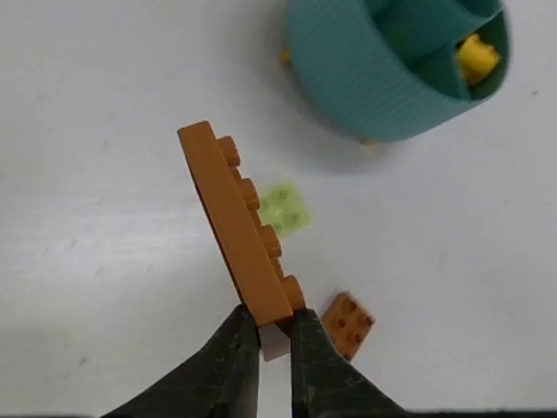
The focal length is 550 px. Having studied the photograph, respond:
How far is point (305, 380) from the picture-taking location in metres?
0.089

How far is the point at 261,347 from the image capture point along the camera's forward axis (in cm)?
14.0

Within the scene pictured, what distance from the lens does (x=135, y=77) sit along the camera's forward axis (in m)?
0.346

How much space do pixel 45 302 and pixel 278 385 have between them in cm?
14.6

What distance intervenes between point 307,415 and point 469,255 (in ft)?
1.364

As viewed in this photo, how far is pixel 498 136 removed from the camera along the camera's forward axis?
0.522 meters

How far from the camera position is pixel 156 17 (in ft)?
1.196

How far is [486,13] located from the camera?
358 mm

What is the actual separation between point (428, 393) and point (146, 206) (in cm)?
24.6

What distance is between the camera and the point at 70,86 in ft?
1.061

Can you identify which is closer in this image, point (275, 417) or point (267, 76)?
point (275, 417)

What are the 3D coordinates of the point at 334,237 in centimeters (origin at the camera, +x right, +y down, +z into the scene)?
(4.0, 2.1, 39.0)

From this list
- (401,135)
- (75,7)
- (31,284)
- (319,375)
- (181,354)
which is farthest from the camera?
(401,135)

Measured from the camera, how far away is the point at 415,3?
1.126 ft

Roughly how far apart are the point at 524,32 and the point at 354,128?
1.038 feet

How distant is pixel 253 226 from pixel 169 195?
8.01 inches

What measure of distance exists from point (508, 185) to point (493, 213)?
1.59 inches

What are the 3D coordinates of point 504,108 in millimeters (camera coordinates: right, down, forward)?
(221, -98, 539)

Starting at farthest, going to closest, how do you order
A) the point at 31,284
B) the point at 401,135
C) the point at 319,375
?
1. the point at 401,135
2. the point at 31,284
3. the point at 319,375

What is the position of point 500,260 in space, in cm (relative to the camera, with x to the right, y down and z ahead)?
(19.7, 4.5, 47.8)

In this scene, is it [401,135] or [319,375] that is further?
[401,135]

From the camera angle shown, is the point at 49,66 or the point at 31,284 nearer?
the point at 31,284

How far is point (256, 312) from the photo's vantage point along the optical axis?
0.442 ft
